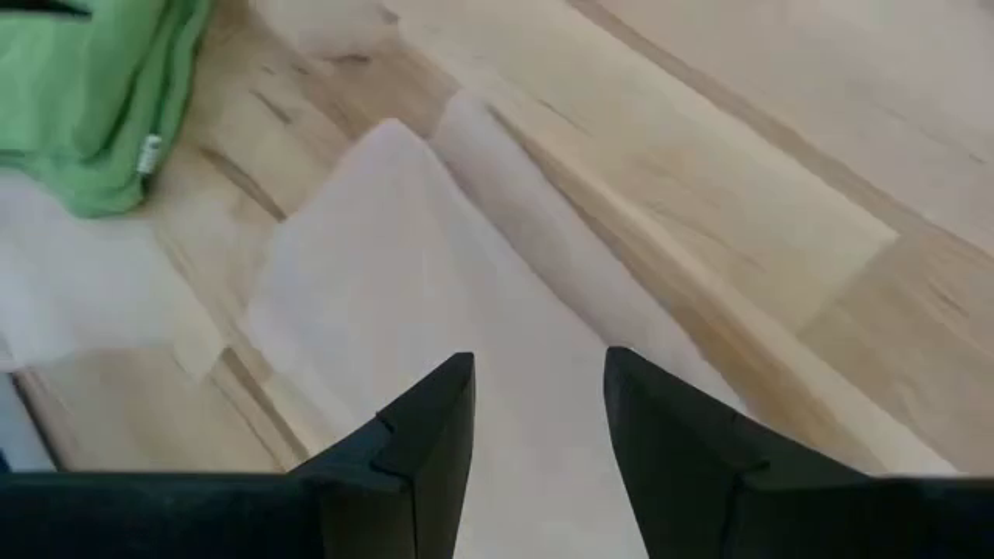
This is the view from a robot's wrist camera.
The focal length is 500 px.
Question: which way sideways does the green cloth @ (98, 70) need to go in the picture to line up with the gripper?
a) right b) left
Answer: a

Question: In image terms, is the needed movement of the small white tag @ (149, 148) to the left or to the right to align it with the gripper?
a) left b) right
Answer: b

